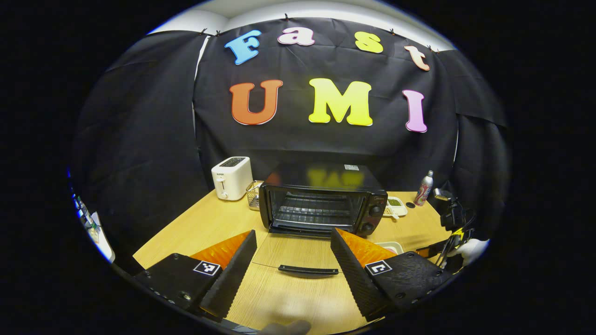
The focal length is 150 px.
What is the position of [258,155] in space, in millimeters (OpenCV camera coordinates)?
(-202, -94, 741)

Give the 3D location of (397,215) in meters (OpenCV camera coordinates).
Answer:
(0.352, 0.176, 0.418)

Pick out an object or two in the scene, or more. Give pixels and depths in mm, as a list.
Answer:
- table [205, 228]: 377 mm
- electric oven [324, 200]: 483 mm
- door handle [308, 270]: 264 mm

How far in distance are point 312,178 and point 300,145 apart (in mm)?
373

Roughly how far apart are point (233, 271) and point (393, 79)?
1004 millimetres

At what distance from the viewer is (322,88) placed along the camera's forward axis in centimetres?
61.6

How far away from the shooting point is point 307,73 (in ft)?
1.94

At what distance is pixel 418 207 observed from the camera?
1.486ft

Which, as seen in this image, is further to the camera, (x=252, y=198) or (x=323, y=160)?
(x=323, y=160)

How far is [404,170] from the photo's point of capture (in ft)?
2.22

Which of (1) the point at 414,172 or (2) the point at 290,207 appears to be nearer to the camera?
(2) the point at 290,207

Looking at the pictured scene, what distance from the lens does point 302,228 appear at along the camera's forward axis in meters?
0.38

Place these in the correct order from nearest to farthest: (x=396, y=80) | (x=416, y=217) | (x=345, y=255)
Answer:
(x=345, y=255) → (x=416, y=217) → (x=396, y=80)

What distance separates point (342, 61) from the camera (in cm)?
55.1

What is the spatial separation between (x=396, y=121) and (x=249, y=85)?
79.1 centimetres

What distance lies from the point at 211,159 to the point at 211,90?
458mm

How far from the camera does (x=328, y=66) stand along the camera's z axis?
56.9 cm

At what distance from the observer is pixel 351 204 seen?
1.335 feet
